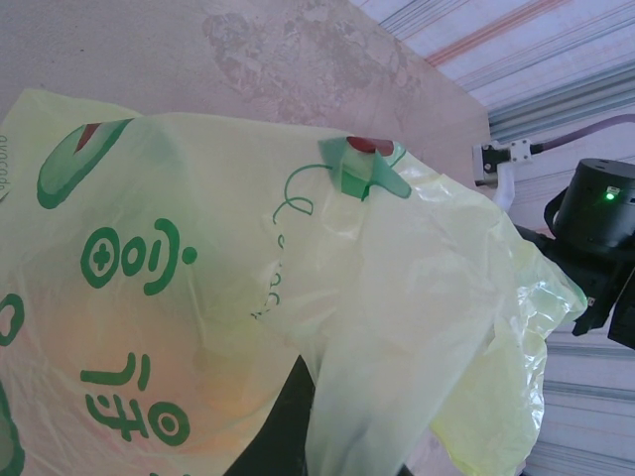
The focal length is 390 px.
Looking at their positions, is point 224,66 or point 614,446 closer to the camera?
point 224,66

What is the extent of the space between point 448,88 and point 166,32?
20.97 inches

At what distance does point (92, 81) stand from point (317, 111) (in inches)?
9.00

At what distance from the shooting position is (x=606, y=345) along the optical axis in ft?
2.223

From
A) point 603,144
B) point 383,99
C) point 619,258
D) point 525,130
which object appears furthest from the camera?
point 525,130

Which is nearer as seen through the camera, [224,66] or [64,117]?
[64,117]

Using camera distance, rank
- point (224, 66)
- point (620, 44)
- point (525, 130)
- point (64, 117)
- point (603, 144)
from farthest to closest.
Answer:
point (525, 130)
point (603, 144)
point (620, 44)
point (224, 66)
point (64, 117)

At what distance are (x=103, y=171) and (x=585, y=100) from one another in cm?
84.4

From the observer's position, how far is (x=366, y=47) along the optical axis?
1.708 feet

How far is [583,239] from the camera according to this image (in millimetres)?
292

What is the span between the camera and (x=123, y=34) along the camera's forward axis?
0.946 feet

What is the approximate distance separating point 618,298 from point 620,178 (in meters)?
0.090

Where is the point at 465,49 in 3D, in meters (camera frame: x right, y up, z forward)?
(0.244, 0.299, 0.614)

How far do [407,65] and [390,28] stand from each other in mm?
62

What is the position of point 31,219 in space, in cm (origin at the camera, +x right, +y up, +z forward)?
(-15.2, 0.9, 20.7)

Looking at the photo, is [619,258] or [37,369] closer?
[37,369]

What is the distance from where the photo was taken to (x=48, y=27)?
0.253 m

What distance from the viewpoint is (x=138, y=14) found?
29.9 centimetres

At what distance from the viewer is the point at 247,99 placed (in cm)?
36.3

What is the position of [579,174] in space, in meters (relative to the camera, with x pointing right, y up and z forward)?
(0.204, 0.047, 0.293)

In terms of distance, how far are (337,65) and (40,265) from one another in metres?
0.390

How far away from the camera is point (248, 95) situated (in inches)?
14.35

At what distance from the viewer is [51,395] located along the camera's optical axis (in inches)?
7.76
